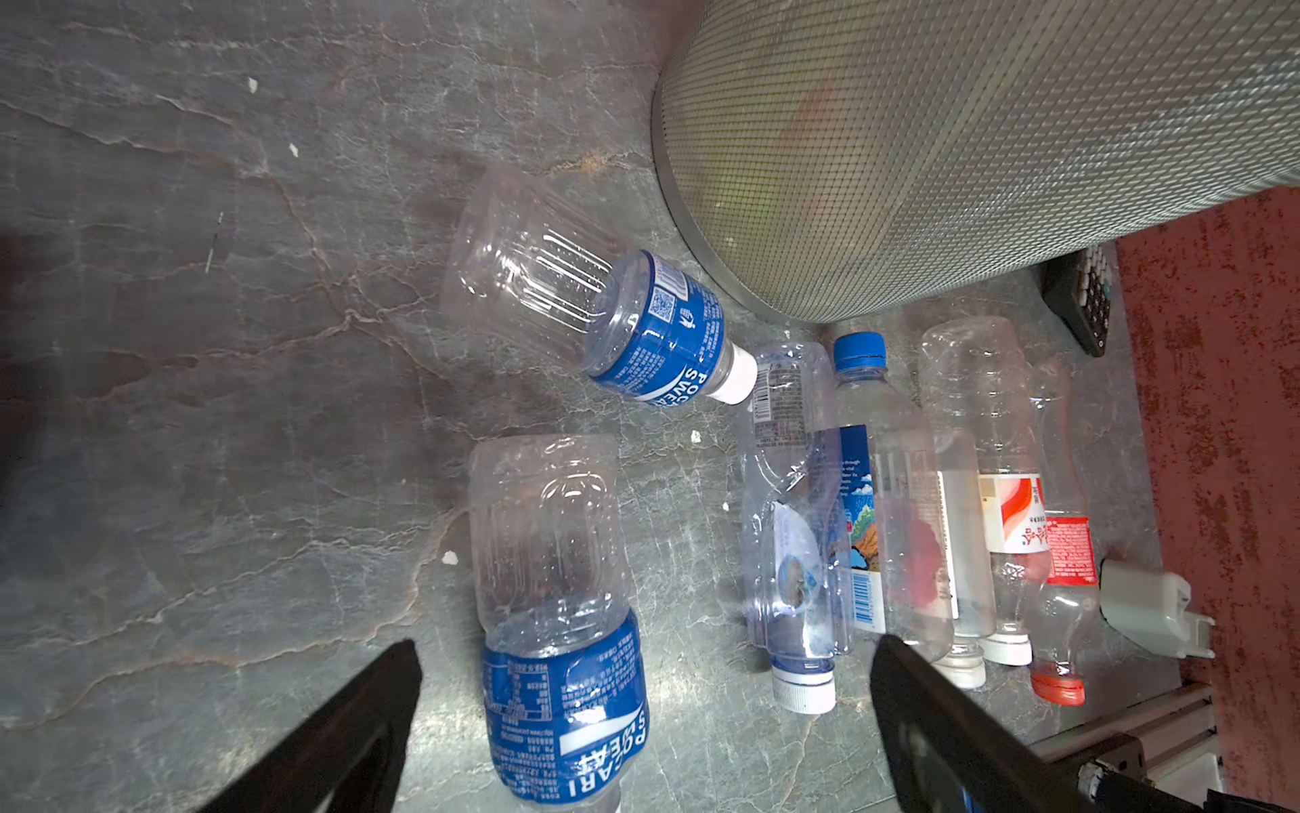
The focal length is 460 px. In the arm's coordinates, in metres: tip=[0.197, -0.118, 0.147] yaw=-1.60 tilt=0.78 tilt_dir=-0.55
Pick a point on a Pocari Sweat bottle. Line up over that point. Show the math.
Pocari Sweat bottle: pixel (562, 656)
Where the gripper would land: (515, 568)
Error right in the image ~ 0.007 m
Error up in the image ~ -0.021 m
Image right, in the arm's axes = (cos(yaw), sin(yaw)) = (cos(-1.60), sin(-1.60)) = (-0.029, -1.000)
Image up, in the arm's axes = (-sin(yaw), cos(yaw)) = (1.000, -0.029)
Move = error right * image right + error up * image up = 0.007 * (-0.029, -1.000) + (-0.021) * (1.000, -0.029) = (-0.021, -0.006) m
Goal = tip + move = (0.197, -0.118) + (-0.021, -0.006) = (0.176, -0.124) m
Length of the move = sqrt((-0.021)**2 + (-0.006)**2) = 0.022 m
Already lined up (within 0.02 m)? 0.022 >= 0.02, so no
